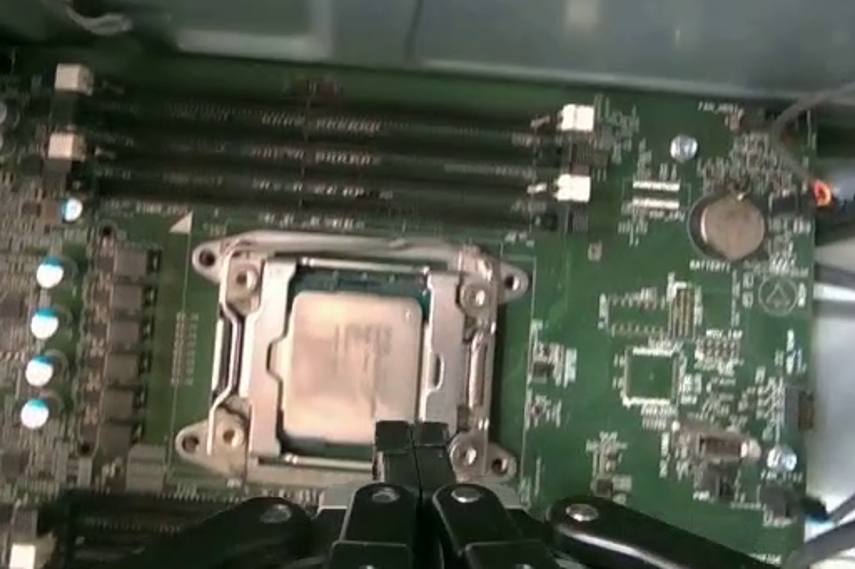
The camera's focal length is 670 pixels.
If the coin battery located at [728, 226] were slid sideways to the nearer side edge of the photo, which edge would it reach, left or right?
right

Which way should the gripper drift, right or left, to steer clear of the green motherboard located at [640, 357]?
left

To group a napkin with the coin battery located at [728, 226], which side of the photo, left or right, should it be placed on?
right

